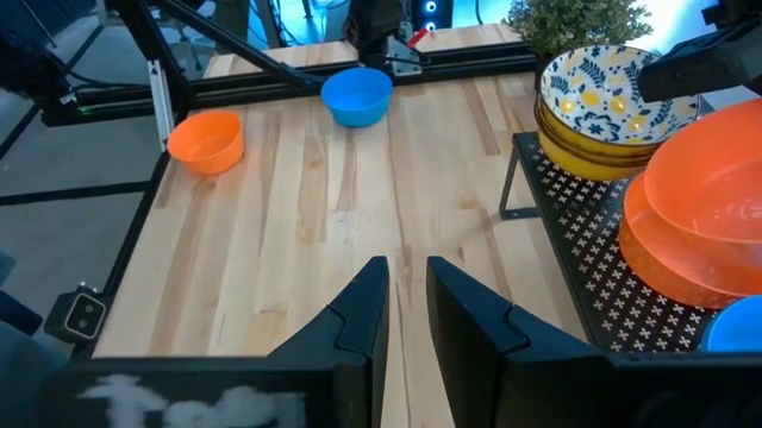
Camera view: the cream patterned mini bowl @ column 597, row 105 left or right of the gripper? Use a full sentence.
To bring the tool in line with the cream patterned mini bowl, nudge it right.
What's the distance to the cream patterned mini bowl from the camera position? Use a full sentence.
The cream patterned mini bowl sits 0.363 m from the camera.
